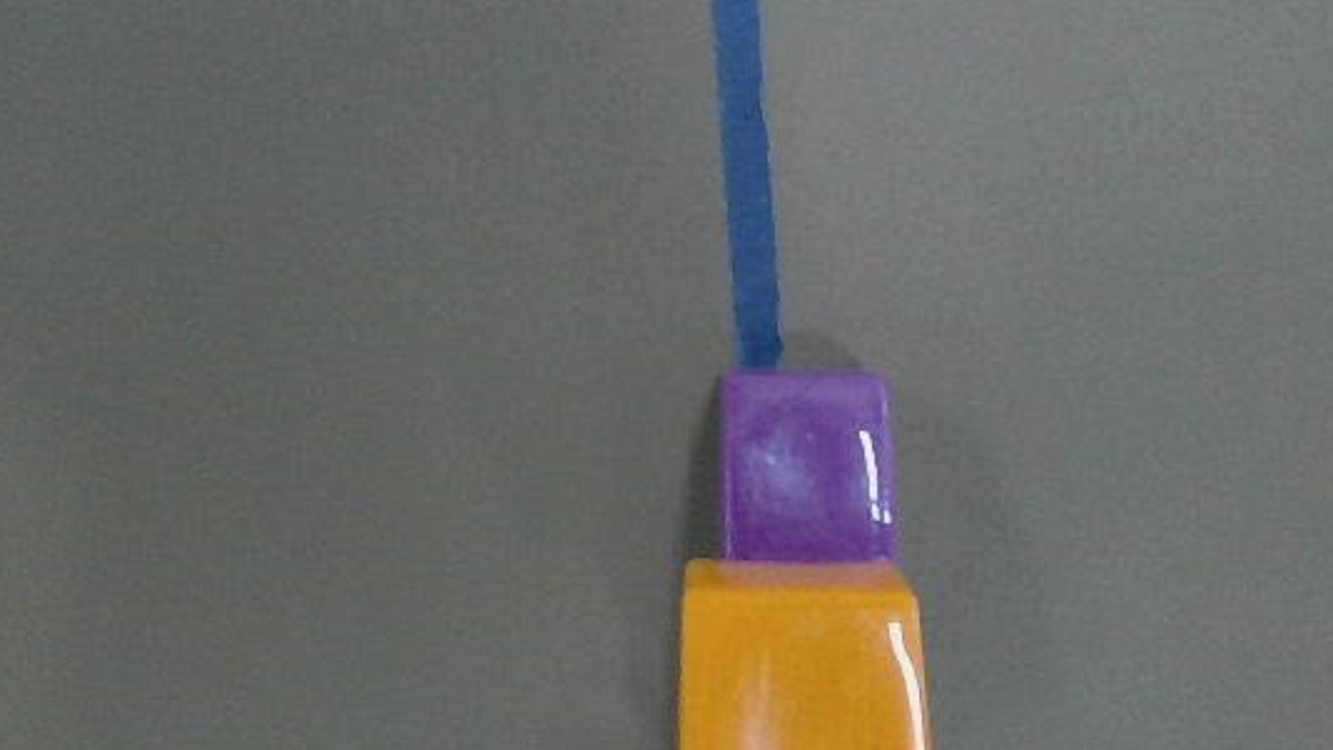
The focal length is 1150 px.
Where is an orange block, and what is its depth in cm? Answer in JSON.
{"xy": [806, 703], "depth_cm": 15.2}
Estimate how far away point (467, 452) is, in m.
0.23
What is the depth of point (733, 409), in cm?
21.5
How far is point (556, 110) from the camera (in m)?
0.24
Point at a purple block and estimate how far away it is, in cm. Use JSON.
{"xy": [806, 477], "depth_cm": 21.1}
